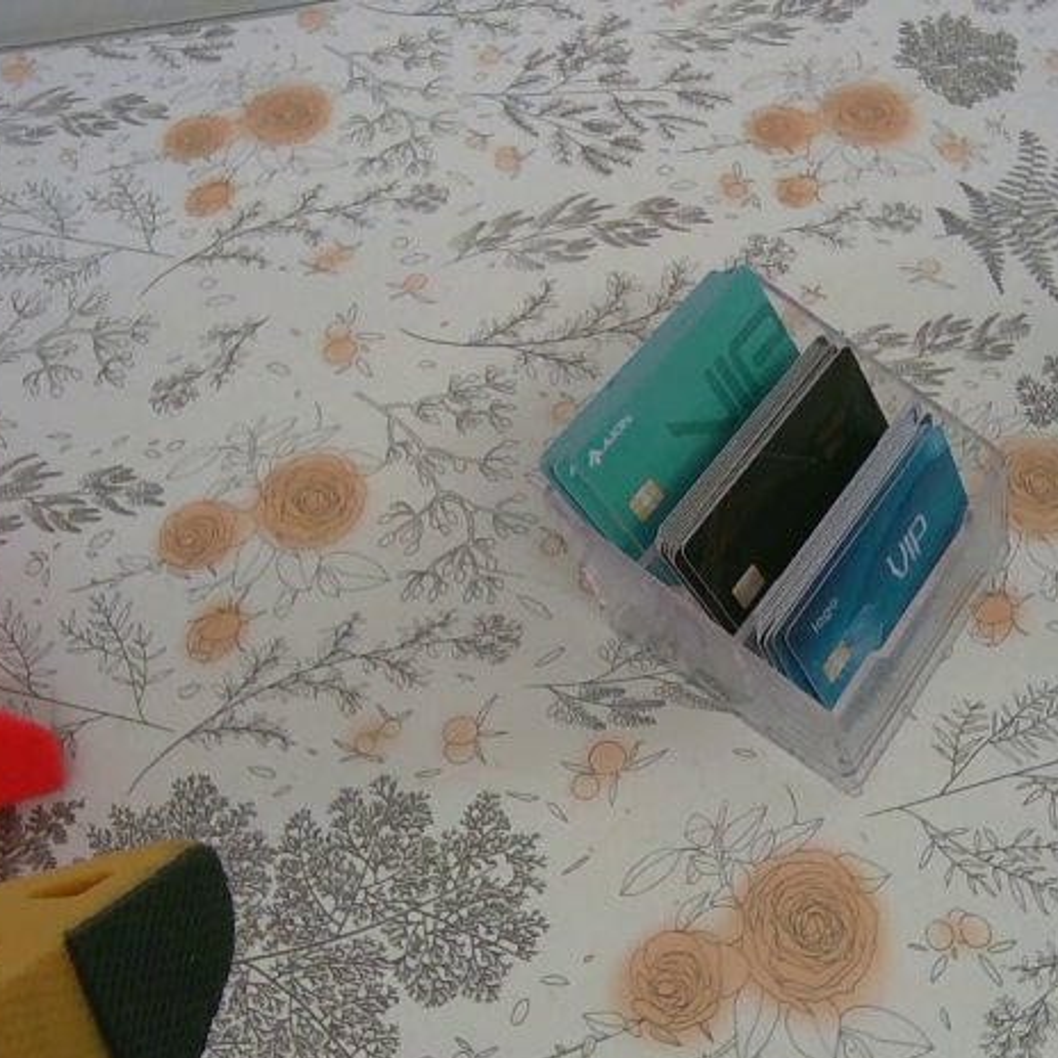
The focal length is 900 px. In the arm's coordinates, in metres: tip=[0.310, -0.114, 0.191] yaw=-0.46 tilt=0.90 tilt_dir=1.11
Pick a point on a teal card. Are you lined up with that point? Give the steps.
Teal card: at (694, 411)
Going straight down, the gripper lands at: (673, 949)
Gap right in the picture ≈ 0.008 m
Gap up in the picture ≈ 0.144 m
Picture right, in the arm's axes = (cos(yaw), sin(yaw)) = (cos(-0.46), sin(-0.46)) = (0.896, -0.444)
Picture up, in the arm's axes = (-sin(yaw), cos(yaw)) = (0.444, 0.896)
Move = gap right × picture right + gap up × picture up = 0.008 × (0.896, -0.444) + 0.144 × (0.444, 0.896) = (0.071, 0.125) m
Goal = tip + move = (0.310, -0.114) + (0.071, 0.125) = (0.381, 0.011) m
Length of the move = √(0.071² + 0.125²) = 0.144 m
Lined up (within 0.02 m)? 0.144 ≥ 0.02, so no
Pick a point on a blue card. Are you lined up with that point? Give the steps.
Blue card: at (876, 573)
Going straight down, the gripper lands at: (673, 949)
Gap right in the picture ≈ 0.060 m
Gap up in the picture ≈ 0.099 m
Picture right, in the arm's axes = (cos(yaw), sin(yaw)) = (cos(-0.46), sin(-0.46)) = (0.896, -0.444)
Picture up, in the arm's axes = (-sin(yaw), cos(yaw)) = (0.444, 0.896)
Move = gap right × picture right + gap up × picture up = 0.060 × (0.896, -0.444) + 0.099 × (0.444, 0.896) = (0.098, 0.062) m
Goal = tip + move = (0.310, -0.114) + (0.098, 0.062) = (0.408, -0.052) m
Length of the move = √(0.098² + 0.062²) = 0.116 m
Lined up (within 0.02 m)? 0.116 ≥ 0.02, so no
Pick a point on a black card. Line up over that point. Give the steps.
Black card: at (796, 468)
Going straight down, the gripper lands at: (673, 949)
Gap right in the picture ≈ 0.038 m
Gap up in the picture ≈ 0.128 m
Picture right, in the arm's axes = (cos(yaw), sin(yaw)) = (cos(-0.46), sin(-0.46)) = (0.896, -0.444)
Picture up, in the arm's axes = (-sin(yaw), cos(yaw)) = (0.444, 0.896)
Move = gap right × picture right + gap up × picture up = 0.038 × (0.896, -0.444) + 0.128 × (0.444, 0.896) = (0.091, 0.098) m
Goal = tip + move = (0.310, -0.114) + (0.091, 0.098) = (0.401, -0.016) m
Length of the move = √(0.091² + 0.098²) = 0.134 m
Lined up already (within 0.02 m)? 0.134 ≥ 0.02, so no
